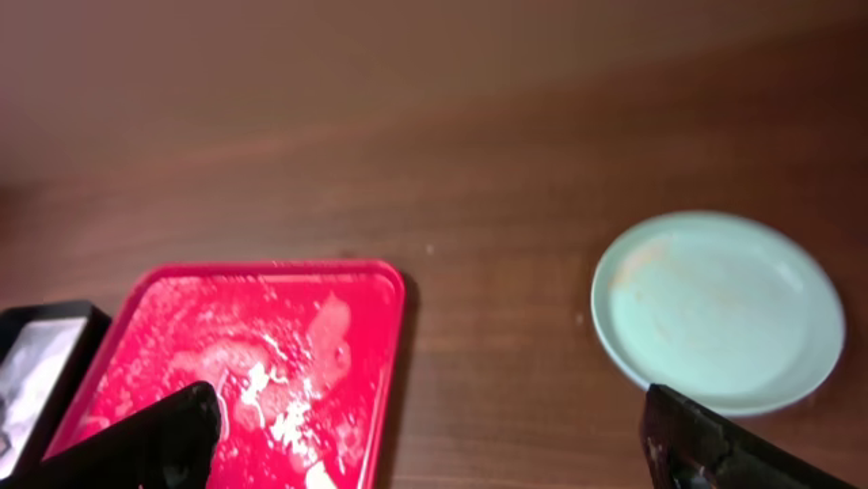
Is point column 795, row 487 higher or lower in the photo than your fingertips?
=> lower
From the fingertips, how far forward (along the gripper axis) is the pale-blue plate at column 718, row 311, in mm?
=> 264
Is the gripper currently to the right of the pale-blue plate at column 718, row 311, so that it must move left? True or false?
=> false
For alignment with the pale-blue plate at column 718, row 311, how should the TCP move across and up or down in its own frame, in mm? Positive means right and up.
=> [259, -150]
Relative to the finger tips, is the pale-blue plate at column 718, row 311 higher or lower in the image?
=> higher
